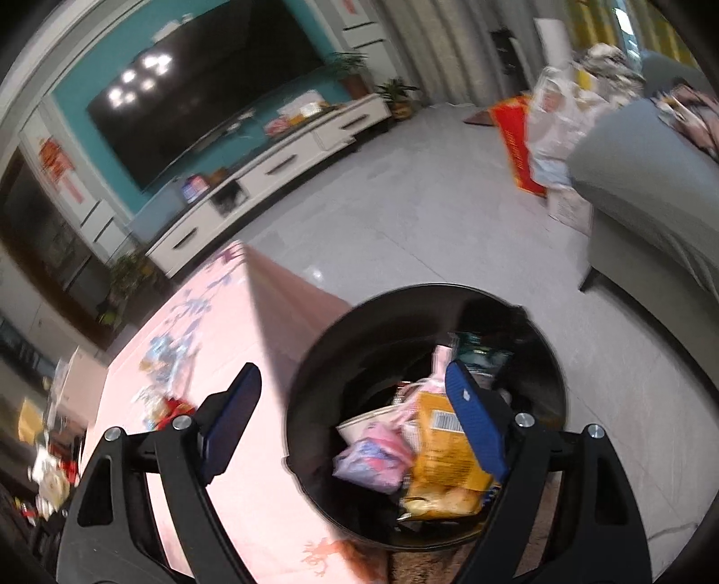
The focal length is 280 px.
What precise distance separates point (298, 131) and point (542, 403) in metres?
1.956

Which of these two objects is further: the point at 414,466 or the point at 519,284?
the point at 519,284

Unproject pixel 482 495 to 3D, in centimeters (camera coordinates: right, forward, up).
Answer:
(10.0, 15.8, -16.2)

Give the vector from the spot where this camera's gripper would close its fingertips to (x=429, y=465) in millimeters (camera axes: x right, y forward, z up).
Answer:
(55, 49, -98)

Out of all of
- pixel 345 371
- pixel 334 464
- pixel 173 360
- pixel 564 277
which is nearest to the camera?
pixel 334 464

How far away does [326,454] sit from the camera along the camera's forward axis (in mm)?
240

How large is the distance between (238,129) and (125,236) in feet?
4.091

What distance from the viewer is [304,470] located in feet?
0.612

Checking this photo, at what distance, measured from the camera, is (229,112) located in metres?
1.534

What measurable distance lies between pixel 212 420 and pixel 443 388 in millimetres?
247

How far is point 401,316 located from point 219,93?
6.900 ft

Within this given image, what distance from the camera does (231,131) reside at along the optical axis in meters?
1.628

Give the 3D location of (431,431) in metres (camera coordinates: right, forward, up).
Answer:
(0.060, 0.195, -0.111)

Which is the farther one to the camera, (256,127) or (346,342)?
(256,127)

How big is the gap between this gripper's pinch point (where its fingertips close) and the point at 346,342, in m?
0.144

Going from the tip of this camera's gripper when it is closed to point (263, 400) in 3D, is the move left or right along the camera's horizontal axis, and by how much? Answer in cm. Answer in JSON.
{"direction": "left", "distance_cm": 9.6}

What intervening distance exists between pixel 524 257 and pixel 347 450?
74.0cm

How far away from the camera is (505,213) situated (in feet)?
2.794

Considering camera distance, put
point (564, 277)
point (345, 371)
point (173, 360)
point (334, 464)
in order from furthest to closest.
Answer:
point (564, 277) > point (173, 360) > point (345, 371) > point (334, 464)

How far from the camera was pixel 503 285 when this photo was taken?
690 mm

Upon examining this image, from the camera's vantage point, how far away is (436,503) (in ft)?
0.540

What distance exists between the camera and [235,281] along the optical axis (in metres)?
0.440

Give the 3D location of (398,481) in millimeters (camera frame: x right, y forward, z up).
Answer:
(34, 187, -155)

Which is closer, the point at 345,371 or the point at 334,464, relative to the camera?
the point at 334,464

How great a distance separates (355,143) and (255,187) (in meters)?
0.824

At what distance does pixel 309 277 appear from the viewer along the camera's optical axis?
3.613 feet

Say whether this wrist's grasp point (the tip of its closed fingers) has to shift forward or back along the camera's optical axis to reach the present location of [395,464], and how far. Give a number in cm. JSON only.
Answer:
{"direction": "forward", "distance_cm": 6.9}
